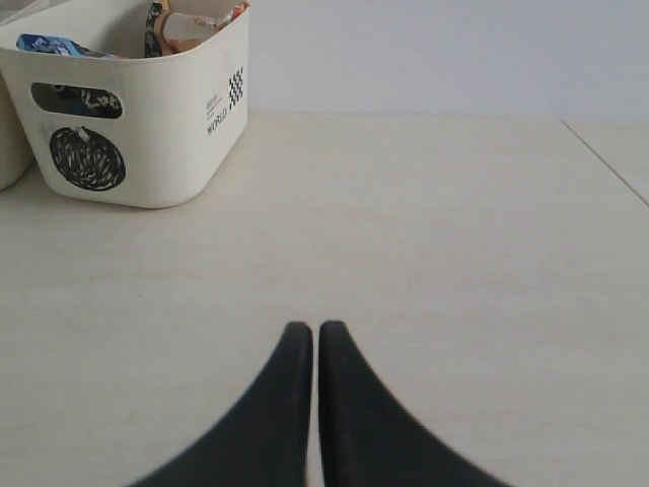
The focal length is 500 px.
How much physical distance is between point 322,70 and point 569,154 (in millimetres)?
317

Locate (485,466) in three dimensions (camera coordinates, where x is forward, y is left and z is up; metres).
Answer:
(0.277, -0.089, -0.134)

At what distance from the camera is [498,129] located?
2.134 ft

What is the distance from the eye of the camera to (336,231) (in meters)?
0.451

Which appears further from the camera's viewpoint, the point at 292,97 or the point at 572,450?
the point at 292,97

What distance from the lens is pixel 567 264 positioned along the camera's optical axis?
426 mm

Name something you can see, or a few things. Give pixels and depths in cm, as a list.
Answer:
- circle bin (131,123): 40.5 cm

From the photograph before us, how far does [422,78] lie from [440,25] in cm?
6.7

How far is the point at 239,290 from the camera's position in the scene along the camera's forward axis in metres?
0.382

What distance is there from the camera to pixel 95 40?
1.787 ft

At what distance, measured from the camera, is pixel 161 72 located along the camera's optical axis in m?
0.387

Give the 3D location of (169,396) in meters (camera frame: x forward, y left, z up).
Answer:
(0.304, 0.092, -0.105)

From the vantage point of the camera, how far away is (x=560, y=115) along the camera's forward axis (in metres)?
0.684

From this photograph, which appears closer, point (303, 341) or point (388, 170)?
point (303, 341)

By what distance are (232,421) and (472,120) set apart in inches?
25.79

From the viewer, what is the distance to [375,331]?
35.3cm

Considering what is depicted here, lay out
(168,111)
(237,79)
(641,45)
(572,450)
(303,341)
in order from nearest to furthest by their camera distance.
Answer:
1. (303,341)
2. (572,450)
3. (168,111)
4. (237,79)
5. (641,45)

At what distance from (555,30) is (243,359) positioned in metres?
0.549
